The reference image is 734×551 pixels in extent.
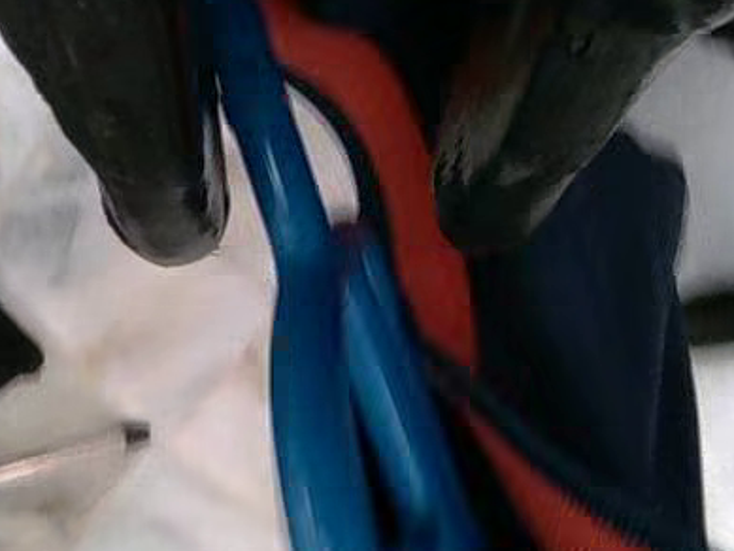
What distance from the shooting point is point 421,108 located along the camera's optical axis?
0.102m

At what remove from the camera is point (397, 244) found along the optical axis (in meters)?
0.099

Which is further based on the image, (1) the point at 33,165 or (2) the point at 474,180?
(1) the point at 33,165

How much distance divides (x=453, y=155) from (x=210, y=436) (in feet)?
2.937

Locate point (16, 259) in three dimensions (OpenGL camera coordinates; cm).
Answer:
(-45.8, 2.1, -93.9)

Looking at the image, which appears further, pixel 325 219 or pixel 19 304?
pixel 19 304

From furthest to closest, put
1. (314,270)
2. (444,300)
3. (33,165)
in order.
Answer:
(33,165) → (444,300) → (314,270)

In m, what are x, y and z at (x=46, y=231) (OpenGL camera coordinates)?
(-0.409, 0.057, -0.920)

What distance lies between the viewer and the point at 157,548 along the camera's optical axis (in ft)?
3.247

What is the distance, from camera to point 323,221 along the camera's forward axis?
0.084 metres

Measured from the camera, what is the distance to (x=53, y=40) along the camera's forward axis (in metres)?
0.060

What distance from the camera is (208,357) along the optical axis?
2.987ft

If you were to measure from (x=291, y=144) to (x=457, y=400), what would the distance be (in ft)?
0.133

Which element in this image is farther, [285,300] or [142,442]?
[142,442]

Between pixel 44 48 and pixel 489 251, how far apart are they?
0.209ft

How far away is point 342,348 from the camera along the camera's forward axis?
8.2cm

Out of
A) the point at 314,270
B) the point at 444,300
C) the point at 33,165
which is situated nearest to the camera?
the point at 314,270

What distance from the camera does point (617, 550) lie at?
0.092 metres

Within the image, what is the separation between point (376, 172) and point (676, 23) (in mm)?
44

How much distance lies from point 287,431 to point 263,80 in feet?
0.128

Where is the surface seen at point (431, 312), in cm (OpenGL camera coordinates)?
(0.8, -0.5, -10.1)

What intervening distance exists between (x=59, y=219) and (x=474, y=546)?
921 mm

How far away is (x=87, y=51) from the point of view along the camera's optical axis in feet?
0.192
